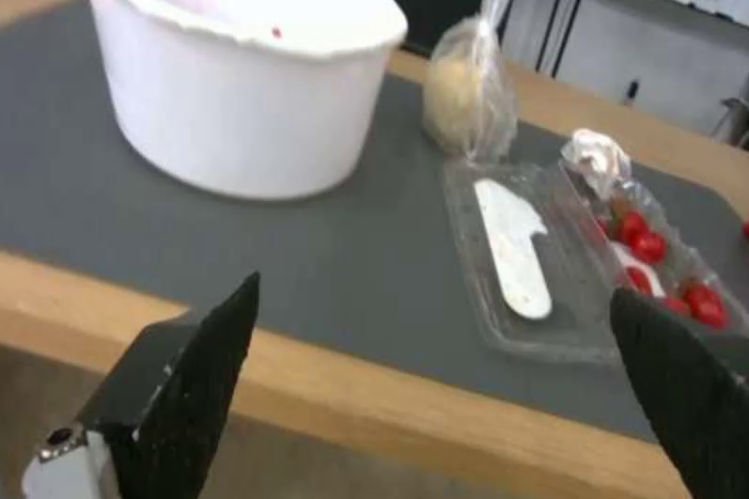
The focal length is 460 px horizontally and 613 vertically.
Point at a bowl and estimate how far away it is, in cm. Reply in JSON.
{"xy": [240, 95], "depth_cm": 25.7}
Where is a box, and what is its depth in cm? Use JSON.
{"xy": [549, 254], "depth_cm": 36.8}
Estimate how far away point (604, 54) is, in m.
2.800
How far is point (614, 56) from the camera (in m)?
2.809
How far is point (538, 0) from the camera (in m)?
2.690
